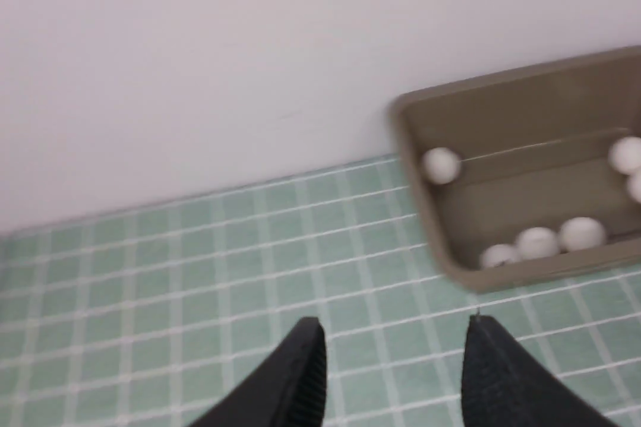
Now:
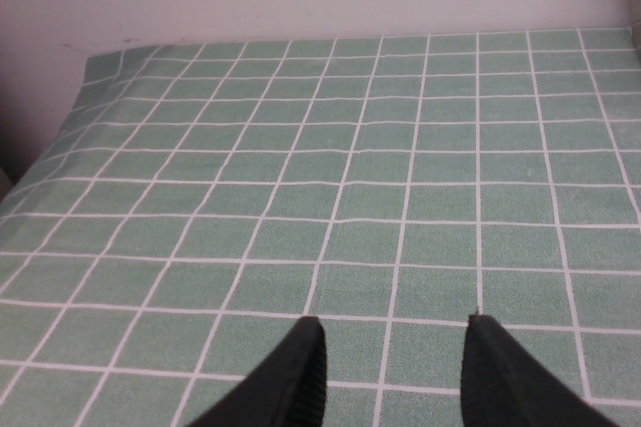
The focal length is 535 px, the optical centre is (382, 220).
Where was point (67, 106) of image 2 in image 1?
out of view
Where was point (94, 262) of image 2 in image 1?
out of view
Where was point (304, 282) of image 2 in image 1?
out of view
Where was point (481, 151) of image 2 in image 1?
hidden
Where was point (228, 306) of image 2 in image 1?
out of view
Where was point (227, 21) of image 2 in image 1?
[54, 216]
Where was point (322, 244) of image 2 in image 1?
out of view
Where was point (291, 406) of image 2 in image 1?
on the gripper
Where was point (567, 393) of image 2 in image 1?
on the gripper
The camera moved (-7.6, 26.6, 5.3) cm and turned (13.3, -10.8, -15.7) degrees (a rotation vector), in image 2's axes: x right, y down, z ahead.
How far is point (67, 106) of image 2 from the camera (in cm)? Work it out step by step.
Same point in image 1: out of view, so can't triangulate
Depth ≈ 66.5 cm
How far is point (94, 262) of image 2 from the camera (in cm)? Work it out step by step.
Same point in image 1: out of view, so can't triangulate
Depth ≈ 34.5 cm
